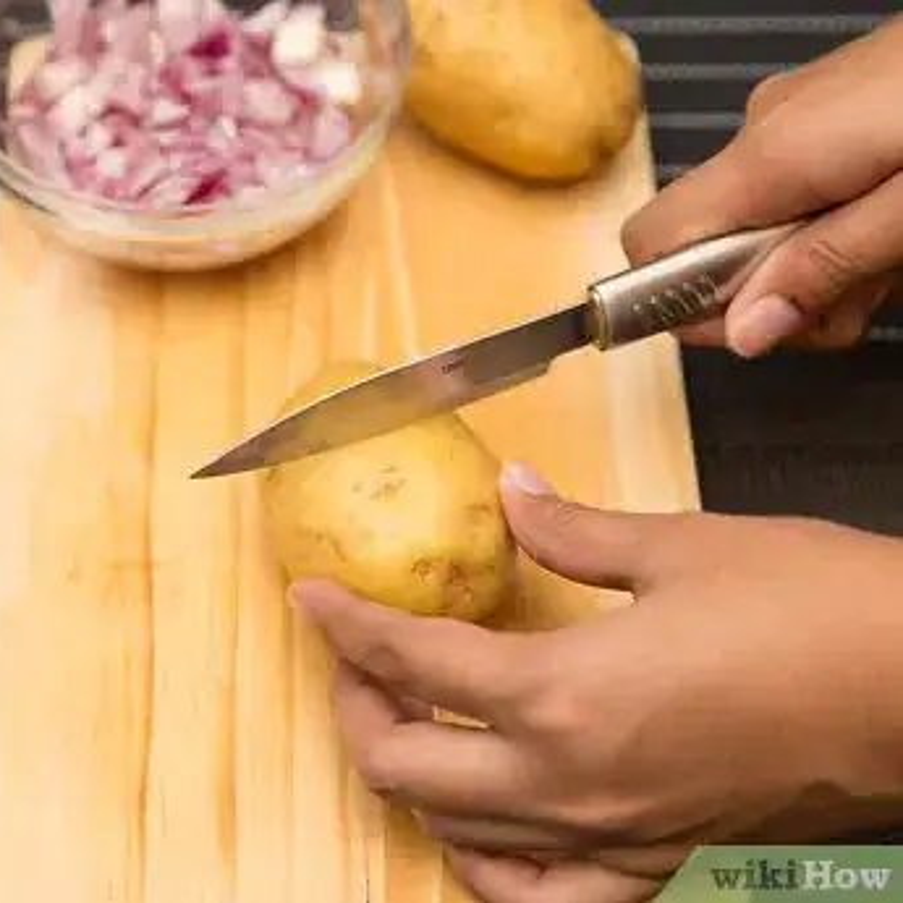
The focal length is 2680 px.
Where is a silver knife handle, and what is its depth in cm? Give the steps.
Pixel: (679, 286)
Endpoints: (595, 328), (802, 223)
Apparent span = √((802 - 595)² + (328 - 223)²) = 232 px
True span ≈ 6.4 cm
Distance = focal length × true span / apparent span = 2680 × 6.4 / 232 = 73.9 cm
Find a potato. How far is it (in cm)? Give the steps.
Pixel: (393, 514)
Endpoints: (281, 464), (511, 569)
Apparent span = √((511 - 281)² + (569 - 464)²) = 253 px
True span ≈ 6.9 cm
Distance = focal length × true span / apparent span = 2680 × 6.9 / 253 = 73.1 cm
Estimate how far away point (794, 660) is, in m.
0.66
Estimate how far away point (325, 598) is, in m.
0.71
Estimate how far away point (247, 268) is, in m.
0.83
